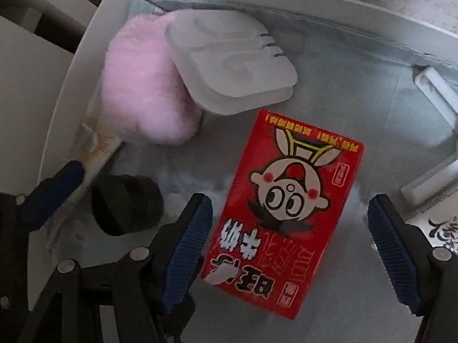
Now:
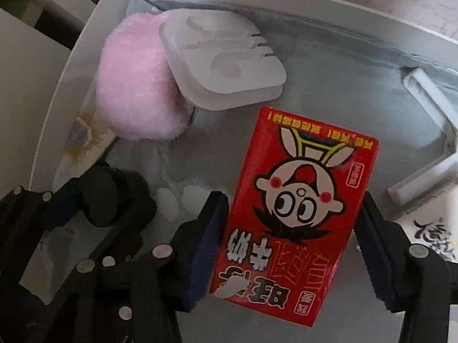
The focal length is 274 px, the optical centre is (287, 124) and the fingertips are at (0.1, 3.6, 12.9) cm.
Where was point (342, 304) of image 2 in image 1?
[360, 301]
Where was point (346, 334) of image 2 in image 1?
[361, 330]
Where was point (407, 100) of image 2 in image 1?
[419, 98]
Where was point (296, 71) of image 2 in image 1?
[307, 72]
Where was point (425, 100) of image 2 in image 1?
[437, 99]
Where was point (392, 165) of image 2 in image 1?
[403, 164]
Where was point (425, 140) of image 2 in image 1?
[437, 139]
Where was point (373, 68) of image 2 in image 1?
[384, 67]
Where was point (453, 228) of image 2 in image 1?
out of view
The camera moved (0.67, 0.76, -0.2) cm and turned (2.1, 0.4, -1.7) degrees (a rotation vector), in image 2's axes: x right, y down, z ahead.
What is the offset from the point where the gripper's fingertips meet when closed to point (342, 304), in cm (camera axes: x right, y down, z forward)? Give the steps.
In image 1: (360, 301)
Lens distortion: too large to triangulate
Depth ≈ 13.8 cm
Right of the camera ≈ 3.3 cm
Down from the camera ≈ 11.0 cm
Offset = (right, down, depth) - fingertips = (3.3, 11.0, 13.8) - (0.1, 3.6, 12.9) = (3.2, 7.4, 0.9) cm
Between the fingers? no
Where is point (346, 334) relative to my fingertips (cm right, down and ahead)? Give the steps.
In image 1: (361, 330)
Lens distortion: too large to triangulate
Depth ≈ 13.2 cm
Right of the camera ≈ 3.7 cm
Down from the camera ≈ 13.3 cm
Offset = (right, down, depth) - fingertips = (3.7, 13.3, 13.2) - (0.1, 3.6, 12.9) = (3.6, 9.7, 0.3) cm
Between the fingers? no
